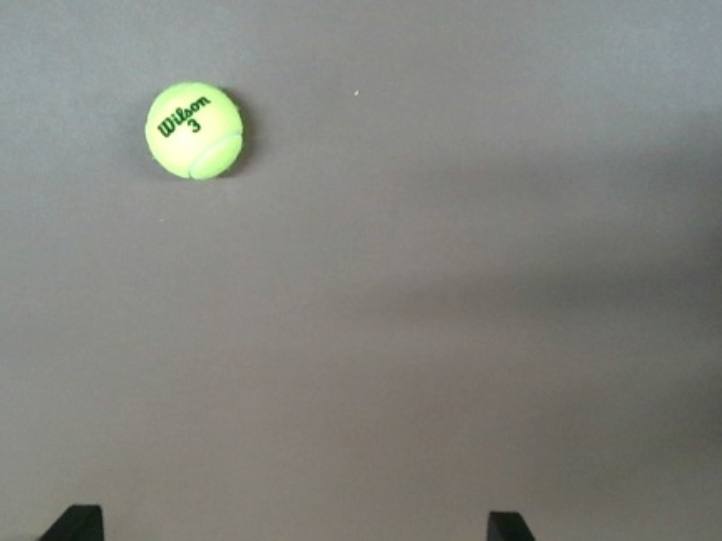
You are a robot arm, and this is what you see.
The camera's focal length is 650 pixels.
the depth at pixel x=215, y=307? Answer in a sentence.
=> Pixel x=215, y=307 has a depth from the camera of 53.4 cm.
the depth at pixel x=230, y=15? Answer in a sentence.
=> Pixel x=230, y=15 has a depth from the camera of 48.5 cm.
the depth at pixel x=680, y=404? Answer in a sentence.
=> Pixel x=680, y=404 has a depth from the camera of 57.5 cm.
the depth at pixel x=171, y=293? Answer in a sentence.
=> Pixel x=171, y=293 has a depth from the camera of 53.0 cm.
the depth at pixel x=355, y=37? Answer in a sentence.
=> Pixel x=355, y=37 has a depth from the camera of 49.3 cm.
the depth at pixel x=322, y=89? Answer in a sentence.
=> Pixel x=322, y=89 has a depth from the camera of 50.0 cm.
